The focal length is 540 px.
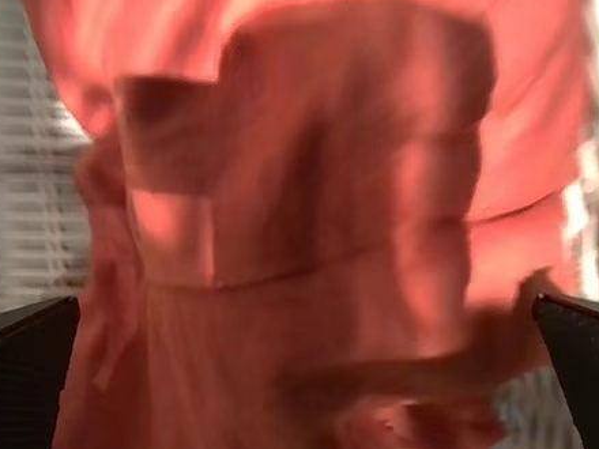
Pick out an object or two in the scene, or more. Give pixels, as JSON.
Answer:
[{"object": "red garment", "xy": [304, 196]}]

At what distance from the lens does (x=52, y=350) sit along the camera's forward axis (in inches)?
3.46

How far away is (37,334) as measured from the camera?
8.3 centimetres

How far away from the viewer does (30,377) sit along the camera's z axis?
0.265 ft

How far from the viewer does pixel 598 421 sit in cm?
8.5

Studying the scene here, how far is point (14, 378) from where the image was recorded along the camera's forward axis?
76mm
